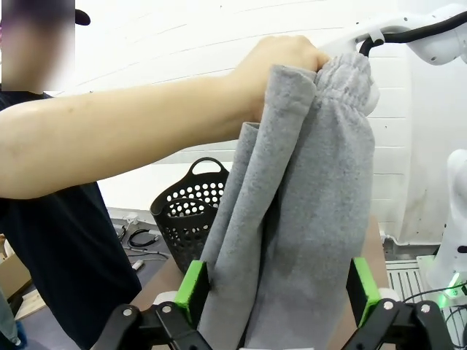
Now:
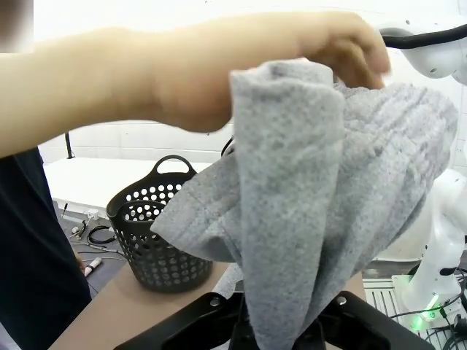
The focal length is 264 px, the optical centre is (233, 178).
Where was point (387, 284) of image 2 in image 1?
[413, 264]
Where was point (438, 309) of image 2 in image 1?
[460, 287]
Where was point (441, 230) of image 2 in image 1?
[457, 209]
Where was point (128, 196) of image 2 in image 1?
[169, 197]
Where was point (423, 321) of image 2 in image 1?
[446, 299]
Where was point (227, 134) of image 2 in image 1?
hidden
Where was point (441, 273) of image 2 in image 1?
[459, 250]
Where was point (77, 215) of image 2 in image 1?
[117, 221]
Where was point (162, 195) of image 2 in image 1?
[198, 194]
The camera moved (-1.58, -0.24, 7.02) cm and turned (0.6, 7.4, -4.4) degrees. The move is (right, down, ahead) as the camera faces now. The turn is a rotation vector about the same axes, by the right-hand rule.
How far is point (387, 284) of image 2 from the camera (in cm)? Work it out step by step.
In image 1: (413, 264)
Lens distortion: too large to triangulate
Estimated depth: about 69.0 cm
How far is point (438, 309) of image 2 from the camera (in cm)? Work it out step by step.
In image 1: (460, 287)
Lens distortion: too large to triangulate
Estimated depth: about 50.6 cm
